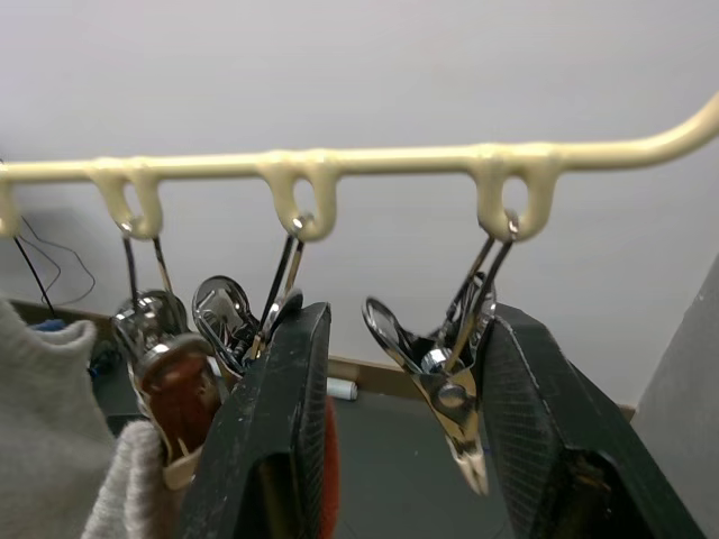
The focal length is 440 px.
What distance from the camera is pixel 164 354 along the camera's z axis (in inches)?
3.90

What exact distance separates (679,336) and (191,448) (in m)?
0.92

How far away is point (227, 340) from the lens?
0.345 feet

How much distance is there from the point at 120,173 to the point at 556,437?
10.1 cm

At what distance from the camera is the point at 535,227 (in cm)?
9.7

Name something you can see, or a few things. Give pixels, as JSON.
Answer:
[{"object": "bare metal clip", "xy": [445, 382]}]

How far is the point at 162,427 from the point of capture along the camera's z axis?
0.336 ft

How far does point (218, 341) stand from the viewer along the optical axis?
0.342ft

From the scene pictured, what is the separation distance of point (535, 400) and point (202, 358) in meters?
0.08

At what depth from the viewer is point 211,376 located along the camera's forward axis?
0.360ft

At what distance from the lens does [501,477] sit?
81mm

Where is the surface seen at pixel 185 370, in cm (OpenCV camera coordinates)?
(-4.0, 2.4, 10.1)

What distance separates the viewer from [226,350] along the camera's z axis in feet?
0.34

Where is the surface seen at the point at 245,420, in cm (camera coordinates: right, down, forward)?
(-1.6, 2.2, 6.2)
